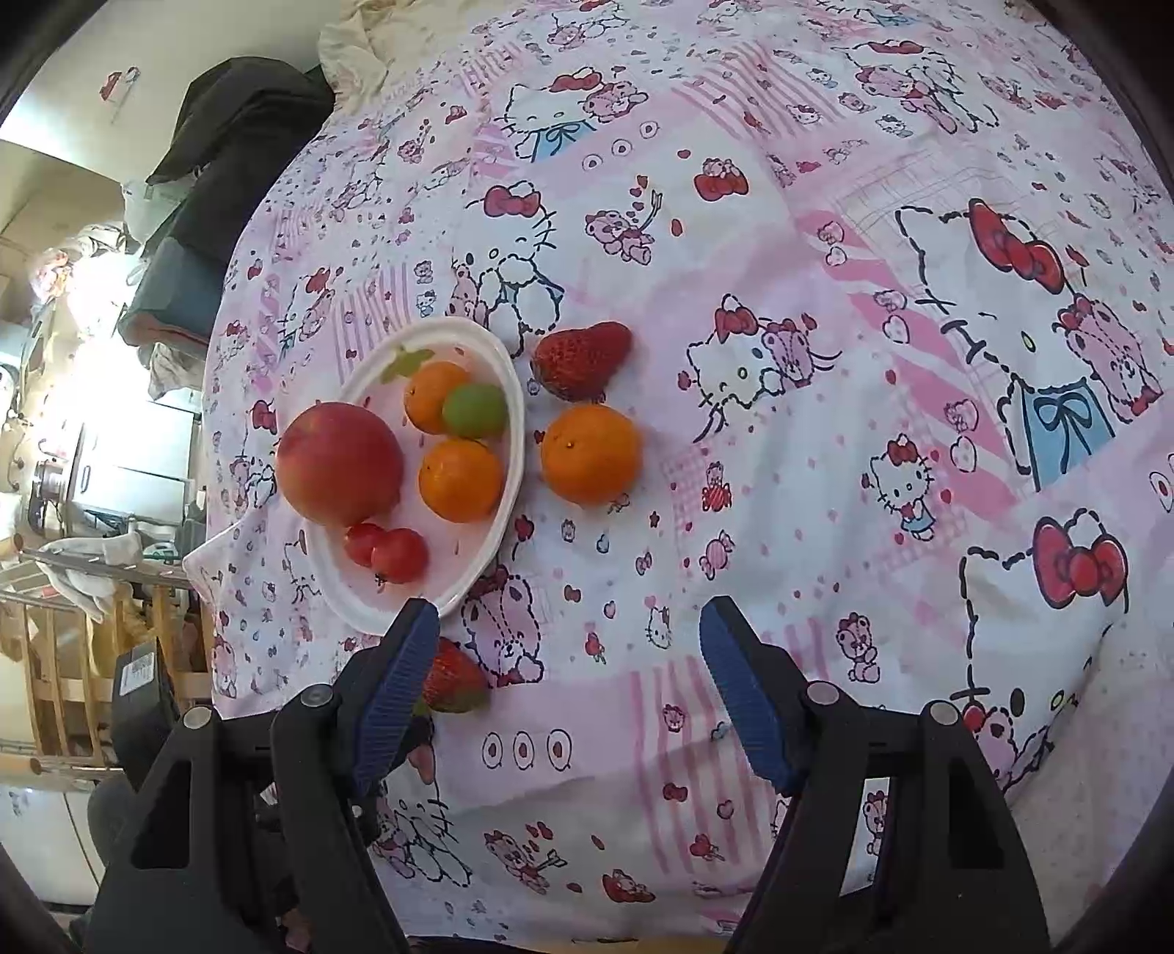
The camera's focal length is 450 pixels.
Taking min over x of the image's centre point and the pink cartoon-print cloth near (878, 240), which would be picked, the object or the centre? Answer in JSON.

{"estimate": "the centre"}

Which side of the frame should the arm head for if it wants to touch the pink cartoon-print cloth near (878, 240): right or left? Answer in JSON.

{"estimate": "right"}

